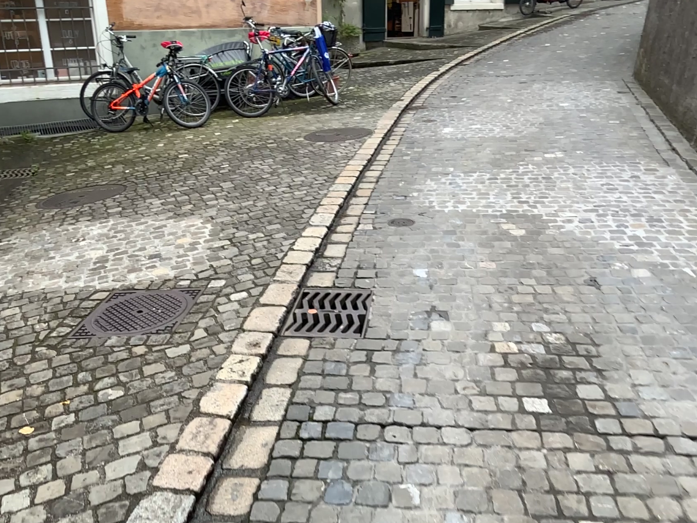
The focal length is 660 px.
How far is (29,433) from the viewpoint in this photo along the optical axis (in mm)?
2337

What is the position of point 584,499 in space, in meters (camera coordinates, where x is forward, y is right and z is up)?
(1.98, 0.70, -0.71)

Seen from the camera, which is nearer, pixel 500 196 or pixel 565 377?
pixel 565 377

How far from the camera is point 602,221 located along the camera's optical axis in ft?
13.7

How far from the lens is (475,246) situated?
388 centimetres

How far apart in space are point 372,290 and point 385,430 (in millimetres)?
1159

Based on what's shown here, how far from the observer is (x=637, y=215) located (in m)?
4.25

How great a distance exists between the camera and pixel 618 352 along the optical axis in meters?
2.74

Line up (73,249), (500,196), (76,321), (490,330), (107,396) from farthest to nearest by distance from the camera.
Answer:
(500,196) > (73,249) > (76,321) > (490,330) > (107,396)

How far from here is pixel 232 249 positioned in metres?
3.92

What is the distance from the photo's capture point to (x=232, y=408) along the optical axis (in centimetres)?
240

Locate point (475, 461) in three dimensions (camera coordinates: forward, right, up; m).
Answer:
(2.16, 0.41, -0.65)

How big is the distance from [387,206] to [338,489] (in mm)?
2771

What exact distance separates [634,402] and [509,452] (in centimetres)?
57

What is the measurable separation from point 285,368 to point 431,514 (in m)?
0.97

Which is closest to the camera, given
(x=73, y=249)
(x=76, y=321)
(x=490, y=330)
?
(x=490, y=330)

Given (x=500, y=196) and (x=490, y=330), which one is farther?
(x=500, y=196)

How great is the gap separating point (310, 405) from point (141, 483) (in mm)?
667

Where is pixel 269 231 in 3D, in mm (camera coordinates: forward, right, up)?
(4177, -500, 192)

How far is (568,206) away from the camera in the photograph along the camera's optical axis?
4.47 meters

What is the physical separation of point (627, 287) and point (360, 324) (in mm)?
1368

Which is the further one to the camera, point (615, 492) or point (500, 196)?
point (500, 196)

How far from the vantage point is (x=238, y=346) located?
280 centimetres
